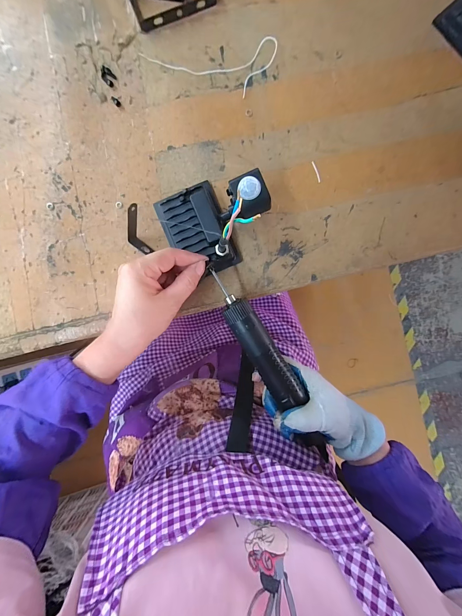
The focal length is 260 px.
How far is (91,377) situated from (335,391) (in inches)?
10.44

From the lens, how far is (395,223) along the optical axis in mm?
319

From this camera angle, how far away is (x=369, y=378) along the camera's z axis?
1.134 m

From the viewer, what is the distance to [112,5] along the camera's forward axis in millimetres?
324

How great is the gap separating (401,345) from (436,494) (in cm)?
101.5

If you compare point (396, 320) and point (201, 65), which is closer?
point (201, 65)

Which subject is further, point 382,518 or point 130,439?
point 130,439

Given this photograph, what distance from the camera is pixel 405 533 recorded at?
11.04 inches

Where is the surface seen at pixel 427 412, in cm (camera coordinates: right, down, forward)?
(89.1, 47.7, 116.2)

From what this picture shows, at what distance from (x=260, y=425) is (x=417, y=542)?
19.8 cm

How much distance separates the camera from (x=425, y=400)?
44.90 inches

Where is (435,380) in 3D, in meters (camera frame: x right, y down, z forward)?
(0.928, 0.331, 1.159)

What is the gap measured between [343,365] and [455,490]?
30.86 inches

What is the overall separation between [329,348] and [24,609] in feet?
3.813

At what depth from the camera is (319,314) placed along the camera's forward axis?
114.5 centimetres

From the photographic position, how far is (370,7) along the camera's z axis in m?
0.326

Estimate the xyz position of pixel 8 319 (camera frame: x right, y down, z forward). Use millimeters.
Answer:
(-279, 14, 322)

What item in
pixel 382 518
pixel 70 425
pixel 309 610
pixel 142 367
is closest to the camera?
pixel 309 610

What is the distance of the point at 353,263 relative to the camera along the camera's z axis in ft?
1.055

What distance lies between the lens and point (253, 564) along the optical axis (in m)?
0.191

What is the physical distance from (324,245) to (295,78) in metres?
0.212

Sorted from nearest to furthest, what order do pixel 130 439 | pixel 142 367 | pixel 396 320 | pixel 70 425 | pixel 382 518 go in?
1. pixel 70 425
2. pixel 382 518
3. pixel 130 439
4. pixel 142 367
5. pixel 396 320

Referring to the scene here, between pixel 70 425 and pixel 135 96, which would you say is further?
pixel 135 96
